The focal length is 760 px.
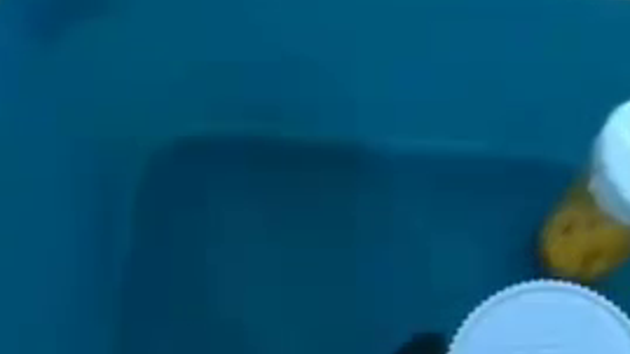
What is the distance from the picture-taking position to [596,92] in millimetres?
180

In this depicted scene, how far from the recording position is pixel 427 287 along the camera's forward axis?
0.20 meters

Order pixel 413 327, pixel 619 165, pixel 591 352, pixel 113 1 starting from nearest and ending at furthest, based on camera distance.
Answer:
pixel 591 352
pixel 619 165
pixel 113 1
pixel 413 327

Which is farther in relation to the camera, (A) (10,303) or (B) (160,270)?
(B) (160,270)

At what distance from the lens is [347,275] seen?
0.659 feet

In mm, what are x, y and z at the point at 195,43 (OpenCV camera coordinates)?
(-26, -30, 182)

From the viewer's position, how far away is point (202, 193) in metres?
0.21

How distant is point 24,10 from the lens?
0.16 m

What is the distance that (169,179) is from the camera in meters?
0.21

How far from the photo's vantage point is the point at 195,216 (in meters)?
0.21

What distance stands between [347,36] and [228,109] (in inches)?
1.78

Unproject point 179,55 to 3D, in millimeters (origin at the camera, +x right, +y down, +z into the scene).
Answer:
(-30, -28, 185)

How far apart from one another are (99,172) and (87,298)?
0.03m

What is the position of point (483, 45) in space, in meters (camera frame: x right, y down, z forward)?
(0.039, -0.030, 0.174)

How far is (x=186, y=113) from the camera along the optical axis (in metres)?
0.21

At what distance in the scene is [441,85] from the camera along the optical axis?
0.617 ft

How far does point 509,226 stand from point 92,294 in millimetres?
109

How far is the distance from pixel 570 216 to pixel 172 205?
0.338ft

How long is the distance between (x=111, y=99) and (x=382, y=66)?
6.4cm

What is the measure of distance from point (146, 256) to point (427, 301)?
0.241 feet

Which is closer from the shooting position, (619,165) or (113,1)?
(619,165)

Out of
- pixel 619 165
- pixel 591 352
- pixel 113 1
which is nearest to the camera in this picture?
pixel 591 352

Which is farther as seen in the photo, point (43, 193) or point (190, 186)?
point (190, 186)
